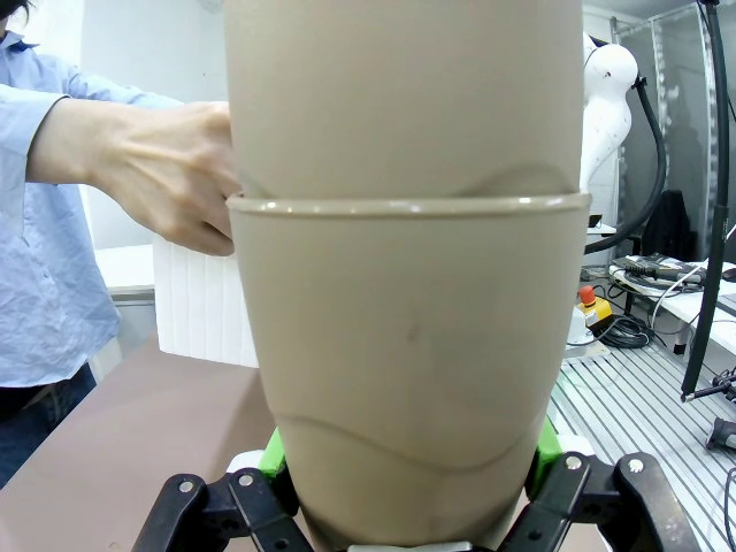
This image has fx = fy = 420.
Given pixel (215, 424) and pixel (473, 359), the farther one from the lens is pixel (215, 424).
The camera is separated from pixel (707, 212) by 239.6 cm.
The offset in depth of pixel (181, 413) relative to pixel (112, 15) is -110.7 cm.
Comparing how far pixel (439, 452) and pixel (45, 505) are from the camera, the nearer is pixel (439, 452).
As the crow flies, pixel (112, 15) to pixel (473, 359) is 249.9 cm.
